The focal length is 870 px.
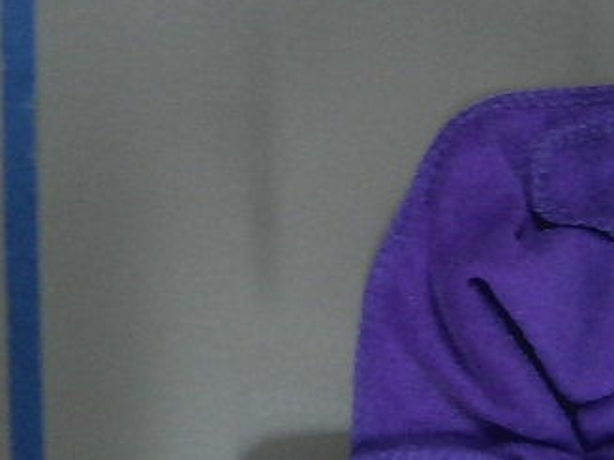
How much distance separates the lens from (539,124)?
240mm

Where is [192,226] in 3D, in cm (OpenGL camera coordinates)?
(-3.3, 0.1, -25.2)

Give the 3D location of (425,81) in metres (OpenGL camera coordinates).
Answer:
(0.034, 0.042, -0.246)

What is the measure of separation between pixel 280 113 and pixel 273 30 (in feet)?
0.076

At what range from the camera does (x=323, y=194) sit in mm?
250

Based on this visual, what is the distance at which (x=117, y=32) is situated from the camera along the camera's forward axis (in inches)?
9.76

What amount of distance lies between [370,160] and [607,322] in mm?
80

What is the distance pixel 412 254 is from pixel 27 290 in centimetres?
11.1

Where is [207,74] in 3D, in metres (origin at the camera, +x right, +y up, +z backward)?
(-0.028, 0.044, -0.248)

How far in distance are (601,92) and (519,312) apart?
69 millimetres

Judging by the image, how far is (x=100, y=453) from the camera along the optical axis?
259mm

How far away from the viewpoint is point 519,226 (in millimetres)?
228

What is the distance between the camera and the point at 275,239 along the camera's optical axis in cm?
25.2

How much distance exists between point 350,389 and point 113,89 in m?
0.110

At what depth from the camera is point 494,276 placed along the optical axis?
0.216m

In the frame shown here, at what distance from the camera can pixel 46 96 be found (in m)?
0.251

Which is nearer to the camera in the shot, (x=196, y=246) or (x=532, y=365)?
(x=532, y=365)

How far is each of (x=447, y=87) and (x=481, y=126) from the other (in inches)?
0.66

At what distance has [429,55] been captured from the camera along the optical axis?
0.245 meters
